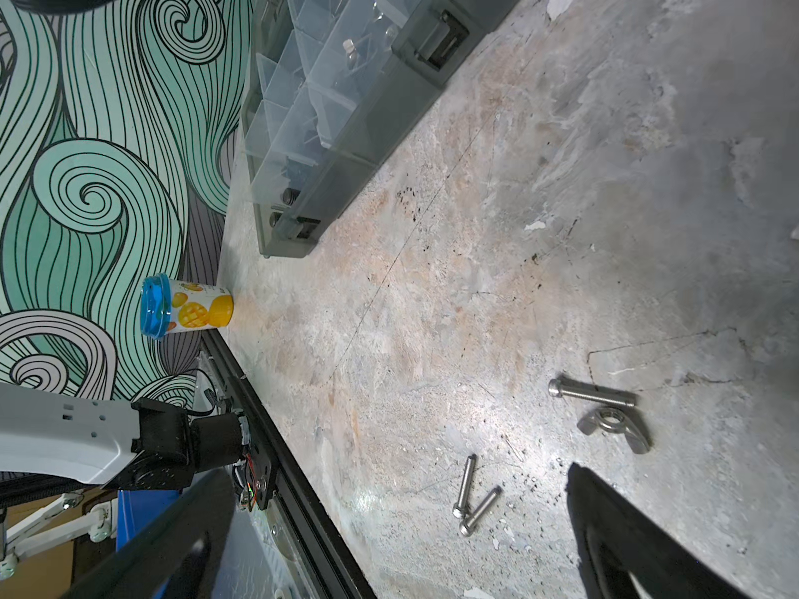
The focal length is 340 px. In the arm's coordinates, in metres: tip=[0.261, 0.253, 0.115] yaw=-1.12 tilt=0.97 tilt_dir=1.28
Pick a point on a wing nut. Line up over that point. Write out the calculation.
Wing nut: pixel (613, 423)
Where the gripper would land: (555, 425)
Error right in the picture: about 0.027 m
Error up in the picture: about 0.006 m
Picture right, in the arm's axes = (cos(yaw), sin(yaw)) = (cos(-1.12), sin(-1.12)) = (0.436, -0.900)
Picture up, in the arm's axes = (-sin(yaw), cos(yaw)) = (0.900, 0.436)
Move = error right * picture right + error up * picture up = 0.027 * (0.436, -0.900) + 0.006 * (0.900, 0.436) = (0.017, -0.022) m
Target = tip + move = (0.261, 0.253) + (0.017, -0.022) = (0.278, 0.231) m
Distance to move = sqrt(0.017^2 + (-0.022)^2) = 0.028 m
Lined up already (within 0.02 m)? 0.028 >= 0.02, so no
